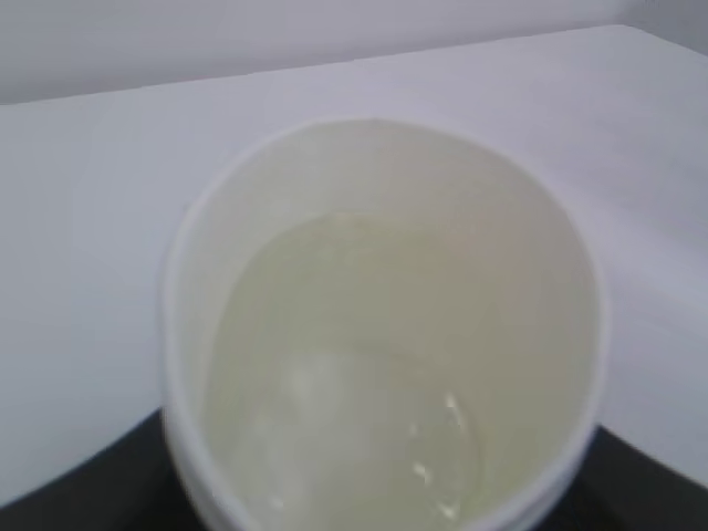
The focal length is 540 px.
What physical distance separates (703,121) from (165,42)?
48.2 centimetres

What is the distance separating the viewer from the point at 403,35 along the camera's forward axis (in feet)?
1.672

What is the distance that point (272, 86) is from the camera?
1.317 ft

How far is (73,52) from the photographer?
13.28 inches

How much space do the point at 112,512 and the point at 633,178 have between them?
1.343ft

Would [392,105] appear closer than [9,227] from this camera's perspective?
No

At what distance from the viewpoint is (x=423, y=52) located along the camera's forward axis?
52.4 centimetres

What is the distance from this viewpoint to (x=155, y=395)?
7.43 inches

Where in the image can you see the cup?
(387,332)

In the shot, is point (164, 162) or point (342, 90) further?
point (342, 90)

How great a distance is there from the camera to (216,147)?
32.1 centimetres

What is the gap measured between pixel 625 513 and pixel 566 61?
603 mm

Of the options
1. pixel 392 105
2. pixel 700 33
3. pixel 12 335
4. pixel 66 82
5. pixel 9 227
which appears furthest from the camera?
pixel 700 33

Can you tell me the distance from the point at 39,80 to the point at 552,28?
0.566 metres

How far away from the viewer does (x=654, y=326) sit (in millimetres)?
267

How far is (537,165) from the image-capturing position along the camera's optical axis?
0.380 metres

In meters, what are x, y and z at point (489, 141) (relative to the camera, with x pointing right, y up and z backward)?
(0.098, 0.077, -0.396)

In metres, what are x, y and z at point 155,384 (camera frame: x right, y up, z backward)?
(-0.070, -0.048, -0.192)
